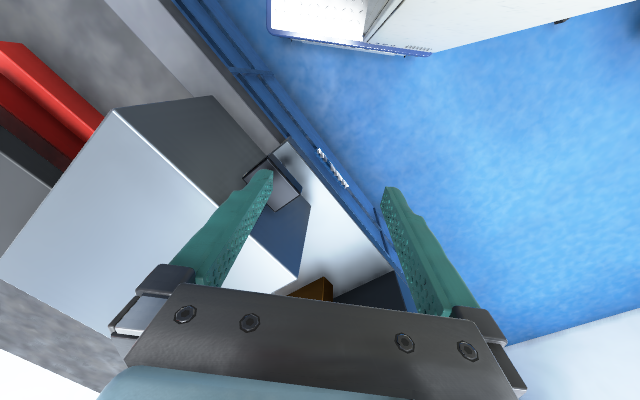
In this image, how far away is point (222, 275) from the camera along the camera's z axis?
9.1 centimetres

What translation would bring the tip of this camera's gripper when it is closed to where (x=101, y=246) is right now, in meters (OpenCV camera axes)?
(-0.174, 0.044, 0.007)

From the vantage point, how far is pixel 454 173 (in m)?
1.162

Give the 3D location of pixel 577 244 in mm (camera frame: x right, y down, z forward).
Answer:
(1494, 258, 1319)

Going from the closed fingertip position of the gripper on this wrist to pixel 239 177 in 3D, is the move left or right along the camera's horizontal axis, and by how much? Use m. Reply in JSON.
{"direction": "left", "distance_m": 0.073}

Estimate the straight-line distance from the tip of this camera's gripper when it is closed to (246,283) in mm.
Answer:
102

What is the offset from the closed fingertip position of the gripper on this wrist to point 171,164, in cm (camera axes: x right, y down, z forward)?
(-9.7, -1.3, -2.9)

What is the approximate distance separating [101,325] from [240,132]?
0.236m

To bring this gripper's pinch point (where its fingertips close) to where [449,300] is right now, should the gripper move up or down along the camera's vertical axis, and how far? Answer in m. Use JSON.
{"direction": "down", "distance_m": 0.044}

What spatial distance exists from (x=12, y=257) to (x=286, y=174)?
235mm

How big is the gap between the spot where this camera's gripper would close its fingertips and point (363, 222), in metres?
0.745

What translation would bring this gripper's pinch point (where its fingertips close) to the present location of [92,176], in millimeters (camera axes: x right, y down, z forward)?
(-152, -7, -22)

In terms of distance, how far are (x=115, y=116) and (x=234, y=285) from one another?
0.138m

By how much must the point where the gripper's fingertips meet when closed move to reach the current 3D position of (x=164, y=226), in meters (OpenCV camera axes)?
(-0.117, 0.027, -0.006)

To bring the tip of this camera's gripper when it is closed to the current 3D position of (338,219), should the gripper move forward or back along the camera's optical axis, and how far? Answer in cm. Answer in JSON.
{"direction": "forward", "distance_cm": 12.2}

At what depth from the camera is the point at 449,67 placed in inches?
37.36

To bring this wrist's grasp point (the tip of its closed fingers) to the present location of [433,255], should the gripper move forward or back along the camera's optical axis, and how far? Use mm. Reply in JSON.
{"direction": "back", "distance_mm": 68}

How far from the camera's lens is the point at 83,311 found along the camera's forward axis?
21.6cm

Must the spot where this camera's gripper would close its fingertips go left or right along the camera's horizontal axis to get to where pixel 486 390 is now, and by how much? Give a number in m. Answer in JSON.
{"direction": "right", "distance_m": 0.029}

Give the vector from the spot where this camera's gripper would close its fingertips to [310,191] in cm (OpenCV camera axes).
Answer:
(-1.7, -0.2, 10.6)
